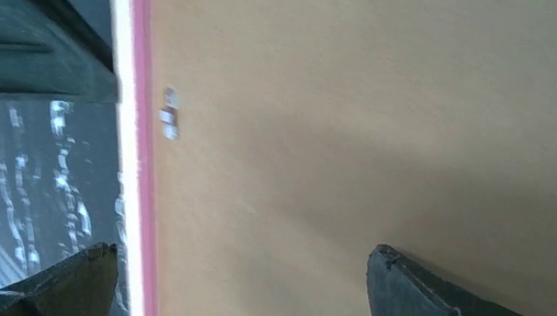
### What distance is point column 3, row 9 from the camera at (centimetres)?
20.9

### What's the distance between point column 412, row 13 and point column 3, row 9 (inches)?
6.9

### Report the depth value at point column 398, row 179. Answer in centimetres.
14.7

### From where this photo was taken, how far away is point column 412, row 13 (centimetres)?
13.5

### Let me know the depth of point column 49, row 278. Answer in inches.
4.2

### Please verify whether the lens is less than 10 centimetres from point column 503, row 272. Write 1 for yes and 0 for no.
0

